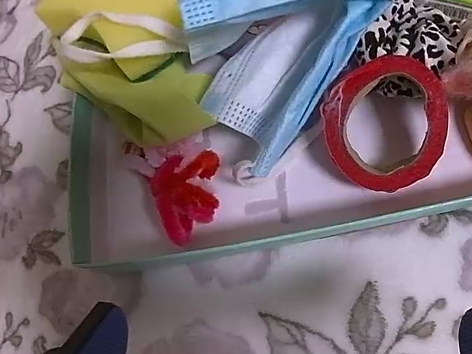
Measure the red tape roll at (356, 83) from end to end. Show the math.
Real size ≈ 5.5 cm
Endpoints: (329, 152), (446, 96)
Size in pixels = √((446 - 329)² + (152 - 96)²) = 130 px
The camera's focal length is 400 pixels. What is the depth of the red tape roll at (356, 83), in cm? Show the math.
Distance from the camera = focal length × real size / size in pixels = 400 × 5.5 / 130 = 16.9 cm
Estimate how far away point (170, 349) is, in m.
0.172
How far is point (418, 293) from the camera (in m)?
0.167
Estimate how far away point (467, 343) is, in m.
0.099
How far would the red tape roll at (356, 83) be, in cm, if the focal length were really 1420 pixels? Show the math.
Distance from the camera = focal length × real size / size in pixels = 1420 × 5.5 / 130 = 60.1 cm
